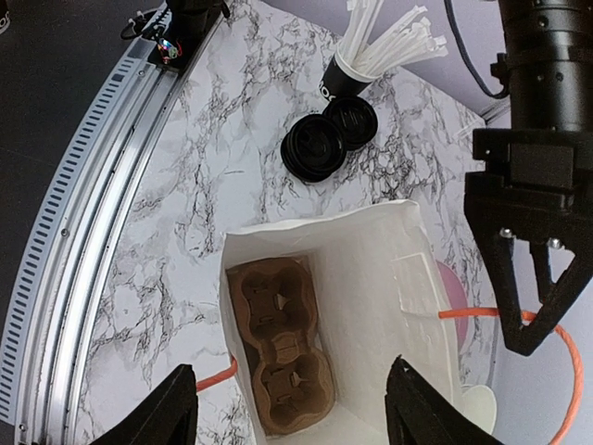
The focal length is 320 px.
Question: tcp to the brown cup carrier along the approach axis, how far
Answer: ~26.3 centimeters

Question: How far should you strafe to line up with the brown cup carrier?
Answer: 2.1 centimeters left

